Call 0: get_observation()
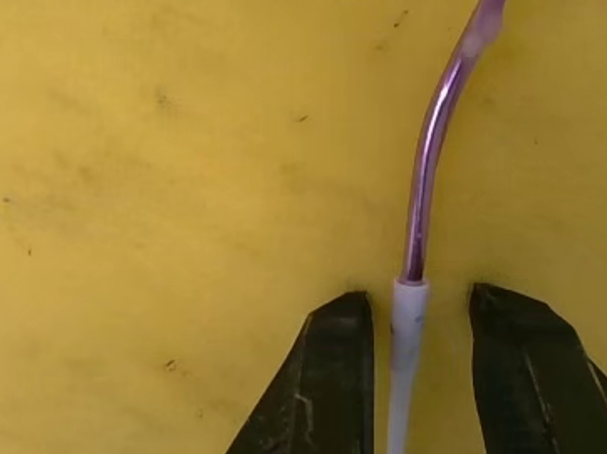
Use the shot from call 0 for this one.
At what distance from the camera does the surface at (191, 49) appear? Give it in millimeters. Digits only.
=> 87
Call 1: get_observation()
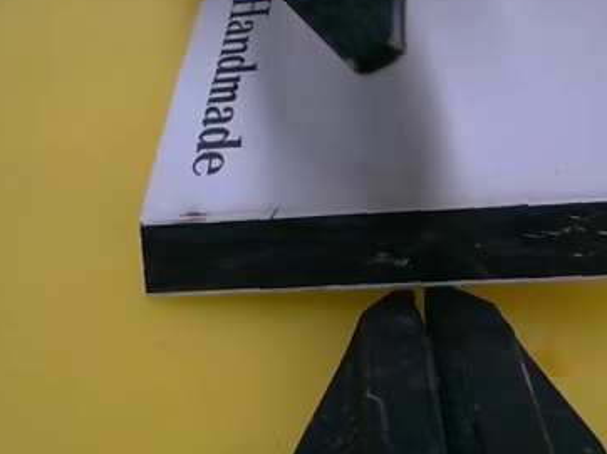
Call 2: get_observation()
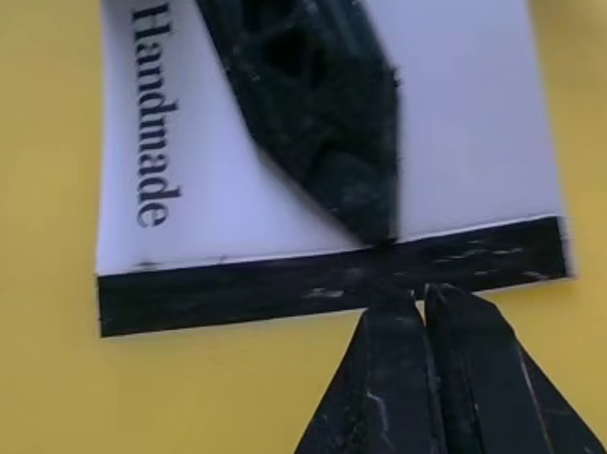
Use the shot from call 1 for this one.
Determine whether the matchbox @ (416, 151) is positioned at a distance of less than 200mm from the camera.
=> Yes.
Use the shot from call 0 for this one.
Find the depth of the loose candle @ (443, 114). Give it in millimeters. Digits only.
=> 86
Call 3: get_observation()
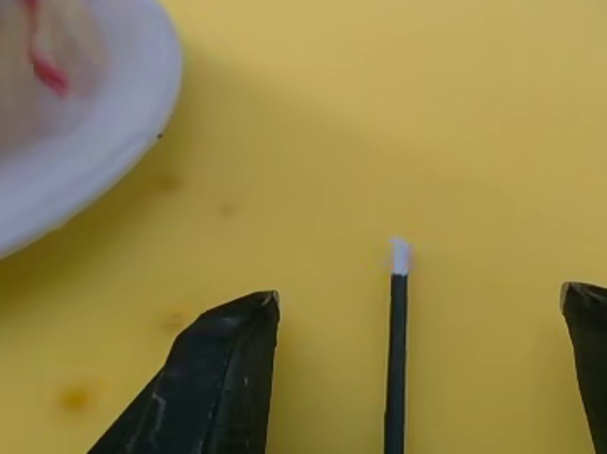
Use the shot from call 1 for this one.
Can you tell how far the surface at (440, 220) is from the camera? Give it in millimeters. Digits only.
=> 97
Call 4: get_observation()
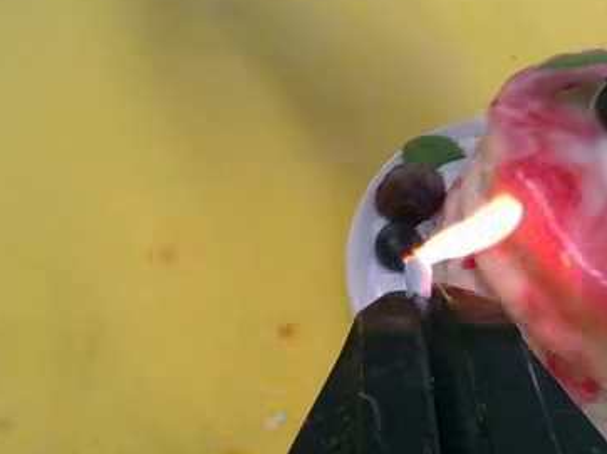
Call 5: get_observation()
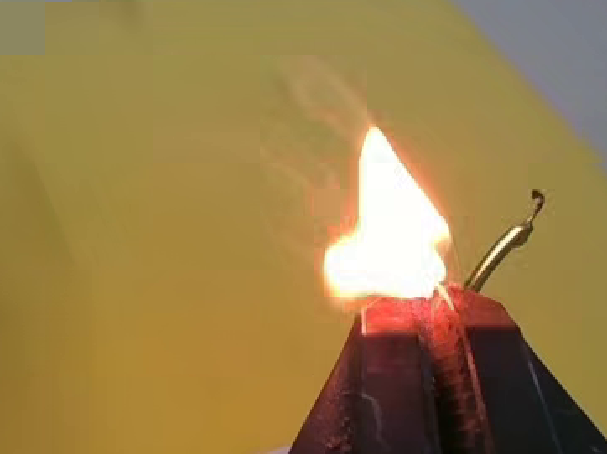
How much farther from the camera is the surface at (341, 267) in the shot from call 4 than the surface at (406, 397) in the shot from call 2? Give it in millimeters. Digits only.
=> 122
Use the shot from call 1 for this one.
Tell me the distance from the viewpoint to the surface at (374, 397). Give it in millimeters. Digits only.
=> 67
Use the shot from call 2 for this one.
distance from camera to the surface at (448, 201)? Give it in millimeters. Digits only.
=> 112
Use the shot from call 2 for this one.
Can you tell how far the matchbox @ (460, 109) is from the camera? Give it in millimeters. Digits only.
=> 116
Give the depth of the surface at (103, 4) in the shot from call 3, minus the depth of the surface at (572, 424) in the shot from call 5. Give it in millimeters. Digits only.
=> 78
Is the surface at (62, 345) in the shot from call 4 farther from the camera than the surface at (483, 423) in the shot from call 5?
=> Yes.
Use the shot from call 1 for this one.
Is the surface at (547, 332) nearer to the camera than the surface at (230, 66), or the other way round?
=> surface at (547, 332)
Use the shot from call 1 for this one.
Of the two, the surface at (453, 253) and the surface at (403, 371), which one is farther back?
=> surface at (453, 253)
